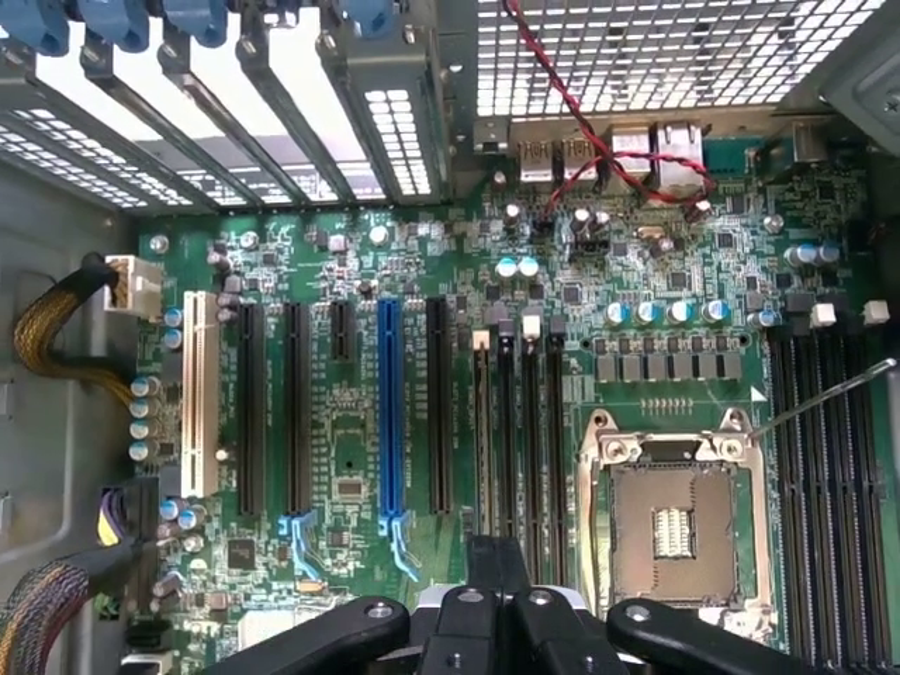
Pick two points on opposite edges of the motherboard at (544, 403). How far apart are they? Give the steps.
Actual span ≈ 31.7 cm
Edge pixels: (134, 412), (884, 397)
Apparent span = √((884 − 134)² + (412 − 397)²) = 750 px
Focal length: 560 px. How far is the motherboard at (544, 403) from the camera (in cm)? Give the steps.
Depth = focal length × actual span / apparent span = 560 × 31.7 / 750 = 23.7 cm
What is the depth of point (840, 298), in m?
0.228
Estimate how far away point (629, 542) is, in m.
0.229
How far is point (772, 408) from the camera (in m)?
0.232
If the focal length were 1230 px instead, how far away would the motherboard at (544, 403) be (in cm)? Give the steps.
Depth = focal length × actual span / apparent span = 1230 × 31.7 / 750 = 52.0 cm
